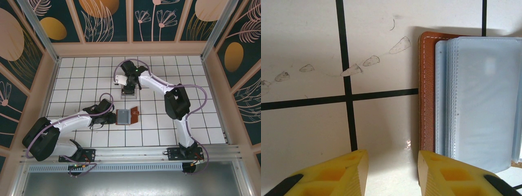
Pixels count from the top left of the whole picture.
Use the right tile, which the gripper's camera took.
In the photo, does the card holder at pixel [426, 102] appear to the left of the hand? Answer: no
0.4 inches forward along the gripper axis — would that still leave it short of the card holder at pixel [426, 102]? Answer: yes
